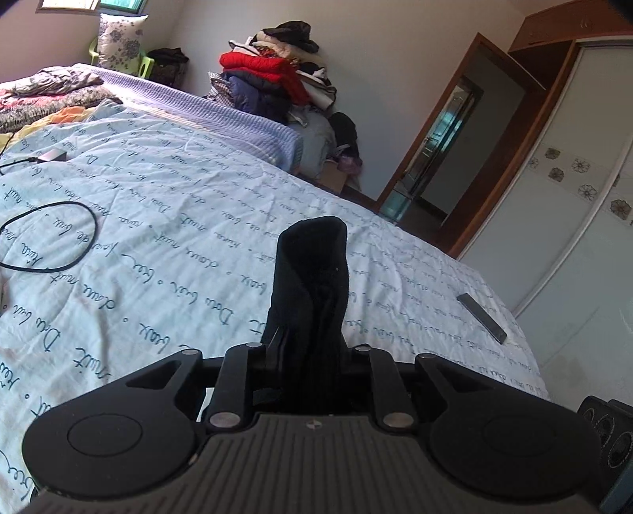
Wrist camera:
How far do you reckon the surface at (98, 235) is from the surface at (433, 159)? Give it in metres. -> ~4.52 meters.
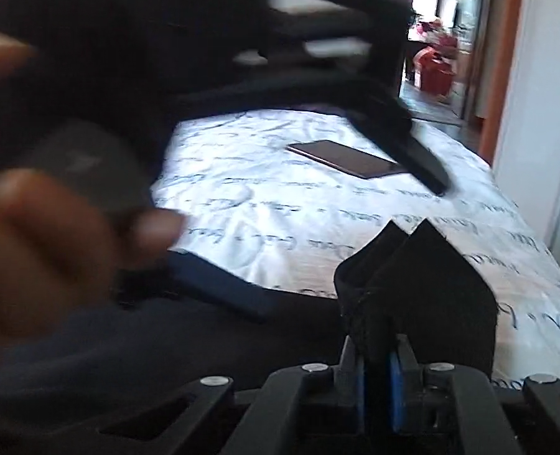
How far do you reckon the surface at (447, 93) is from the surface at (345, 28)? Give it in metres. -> ~4.57 meters.
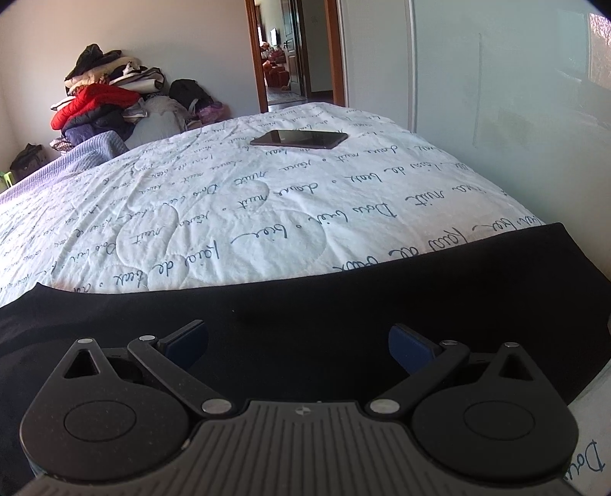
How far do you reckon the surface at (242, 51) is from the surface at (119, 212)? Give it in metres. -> ~2.38 meters.
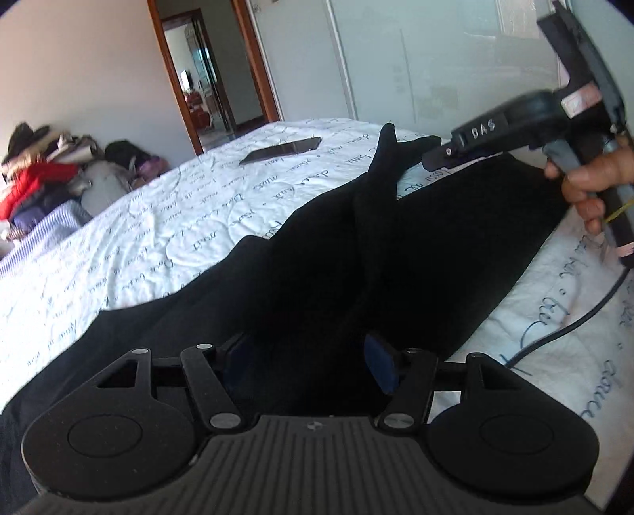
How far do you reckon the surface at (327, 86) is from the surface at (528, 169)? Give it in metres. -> ~0.99 meters.
